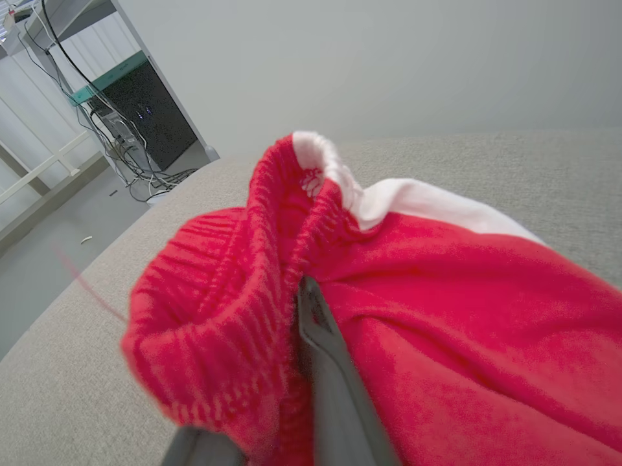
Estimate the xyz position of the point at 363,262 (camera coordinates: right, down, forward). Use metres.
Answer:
(0.022, 0.013, 0.140)

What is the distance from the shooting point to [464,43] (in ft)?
1.43

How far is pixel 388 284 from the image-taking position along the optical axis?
0.14m

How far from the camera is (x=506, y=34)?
408mm

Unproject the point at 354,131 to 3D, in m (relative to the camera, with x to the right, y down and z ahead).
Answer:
(0.080, -0.193, 0.618)

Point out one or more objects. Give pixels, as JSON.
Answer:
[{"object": "red garment", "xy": [447, 310]}]

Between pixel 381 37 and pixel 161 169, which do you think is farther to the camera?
pixel 161 169

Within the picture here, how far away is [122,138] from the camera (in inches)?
55.24

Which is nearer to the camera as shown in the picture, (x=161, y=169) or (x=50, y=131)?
(x=161, y=169)

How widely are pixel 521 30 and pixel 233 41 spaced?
46.5 centimetres

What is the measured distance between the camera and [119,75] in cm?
123.9

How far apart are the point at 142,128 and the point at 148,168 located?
198 mm

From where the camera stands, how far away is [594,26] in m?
0.37

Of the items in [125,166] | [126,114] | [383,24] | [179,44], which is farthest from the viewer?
[125,166]

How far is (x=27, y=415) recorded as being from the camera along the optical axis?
235 millimetres

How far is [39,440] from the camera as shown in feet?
0.69

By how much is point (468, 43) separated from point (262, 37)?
33.6cm

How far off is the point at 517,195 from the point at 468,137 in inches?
4.45
